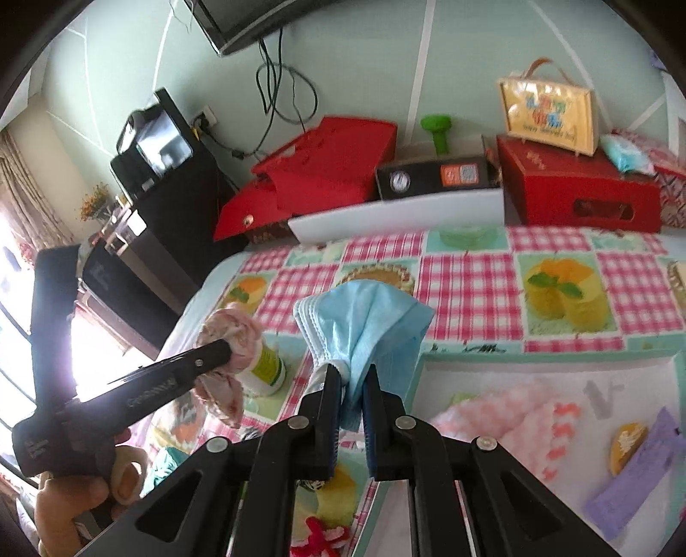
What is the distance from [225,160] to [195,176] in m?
0.177

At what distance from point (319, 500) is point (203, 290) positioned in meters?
0.496

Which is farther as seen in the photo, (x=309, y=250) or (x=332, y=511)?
(x=309, y=250)

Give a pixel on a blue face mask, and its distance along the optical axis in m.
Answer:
(365, 317), 0.120 m

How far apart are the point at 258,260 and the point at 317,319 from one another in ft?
1.354

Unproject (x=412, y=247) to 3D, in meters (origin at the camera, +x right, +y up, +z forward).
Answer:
(0.089, 0.074, 0.348)

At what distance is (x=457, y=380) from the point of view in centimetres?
21.2

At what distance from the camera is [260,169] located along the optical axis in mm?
495

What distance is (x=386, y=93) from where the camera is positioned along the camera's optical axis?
1.563ft

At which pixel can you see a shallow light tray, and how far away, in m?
(553, 358), 0.165 m

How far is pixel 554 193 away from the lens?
29.4 centimetres

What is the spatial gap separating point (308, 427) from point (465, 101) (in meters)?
0.669

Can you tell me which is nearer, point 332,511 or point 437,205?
point 332,511

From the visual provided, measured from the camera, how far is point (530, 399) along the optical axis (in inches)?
6.01

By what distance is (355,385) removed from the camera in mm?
106

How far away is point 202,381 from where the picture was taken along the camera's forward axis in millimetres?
164

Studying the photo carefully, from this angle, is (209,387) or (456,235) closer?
(209,387)

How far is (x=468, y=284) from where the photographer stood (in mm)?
277

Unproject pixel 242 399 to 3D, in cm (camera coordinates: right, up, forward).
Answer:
(-8.5, -7.9, 19.2)

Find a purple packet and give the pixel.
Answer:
[635, 484]
